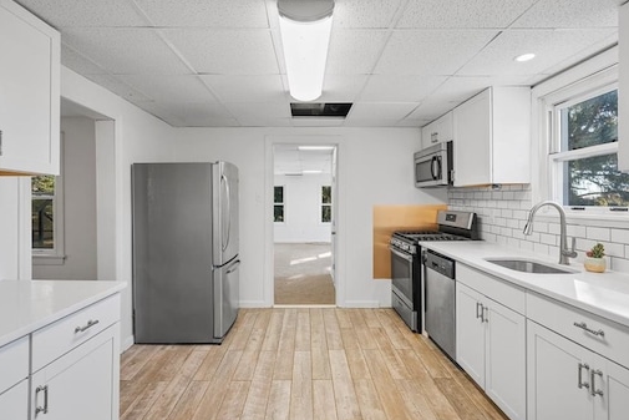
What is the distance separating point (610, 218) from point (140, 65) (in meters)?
3.10

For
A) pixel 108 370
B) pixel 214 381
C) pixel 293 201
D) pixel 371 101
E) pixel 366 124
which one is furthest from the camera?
pixel 293 201

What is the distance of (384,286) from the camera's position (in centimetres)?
440

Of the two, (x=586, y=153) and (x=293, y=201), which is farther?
(x=293, y=201)

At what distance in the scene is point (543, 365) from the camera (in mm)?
1794

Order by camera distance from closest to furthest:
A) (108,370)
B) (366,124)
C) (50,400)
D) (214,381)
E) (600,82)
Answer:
(50,400) → (108,370) → (600,82) → (214,381) → (366,124)

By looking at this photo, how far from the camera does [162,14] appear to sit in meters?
1.67

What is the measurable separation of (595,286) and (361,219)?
2.76 metres

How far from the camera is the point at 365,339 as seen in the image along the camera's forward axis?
11.1 feet

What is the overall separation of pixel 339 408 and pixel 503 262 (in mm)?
1586

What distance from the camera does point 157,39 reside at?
1.94 m

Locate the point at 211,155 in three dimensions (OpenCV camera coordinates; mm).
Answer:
(-1278, -680, 4322)

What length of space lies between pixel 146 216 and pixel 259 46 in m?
1.96

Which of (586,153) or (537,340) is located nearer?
(537,340)

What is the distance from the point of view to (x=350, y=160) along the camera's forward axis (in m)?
4.38

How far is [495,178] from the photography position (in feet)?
9.43

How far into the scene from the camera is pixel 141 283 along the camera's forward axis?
3240mm

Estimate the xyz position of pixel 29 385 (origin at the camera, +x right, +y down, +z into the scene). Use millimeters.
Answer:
(-1008, 619, 1240)

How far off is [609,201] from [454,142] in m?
1.47

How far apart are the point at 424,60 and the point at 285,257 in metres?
6.61

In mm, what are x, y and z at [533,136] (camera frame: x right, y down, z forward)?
(1727, -583, 2831)

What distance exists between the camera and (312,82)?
91.4 inches

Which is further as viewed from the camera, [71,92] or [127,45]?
[71,92]
